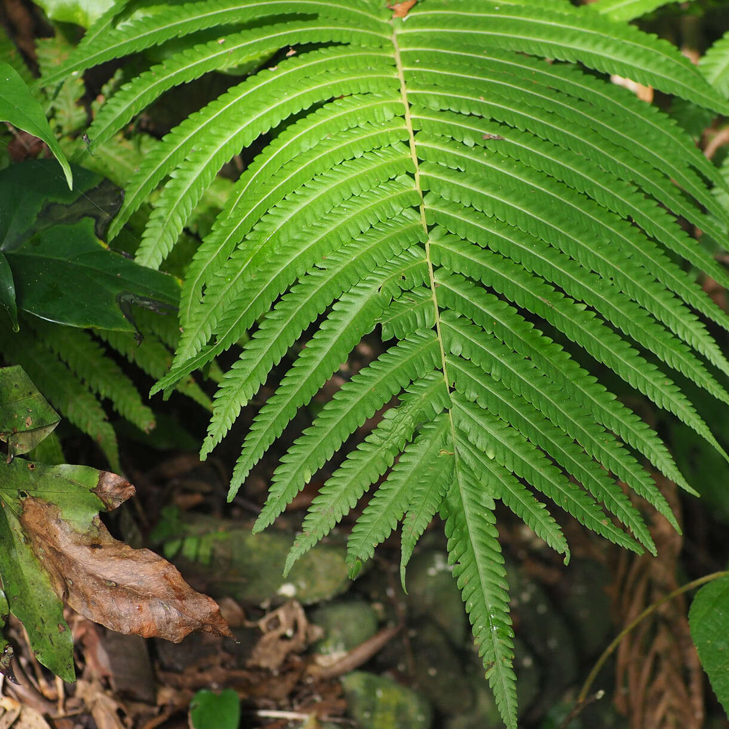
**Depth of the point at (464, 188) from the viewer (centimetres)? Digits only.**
50.5

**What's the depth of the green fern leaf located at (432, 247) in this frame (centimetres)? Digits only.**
49.2

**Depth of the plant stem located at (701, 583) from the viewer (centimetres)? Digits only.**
57.8

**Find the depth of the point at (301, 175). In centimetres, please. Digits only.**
50.0

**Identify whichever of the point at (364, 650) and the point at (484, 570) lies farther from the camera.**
point at (364, 650)

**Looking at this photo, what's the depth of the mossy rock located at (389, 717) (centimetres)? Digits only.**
75.5

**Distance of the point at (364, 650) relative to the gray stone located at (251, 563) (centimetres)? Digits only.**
10.6

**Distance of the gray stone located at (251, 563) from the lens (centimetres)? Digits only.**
74.2

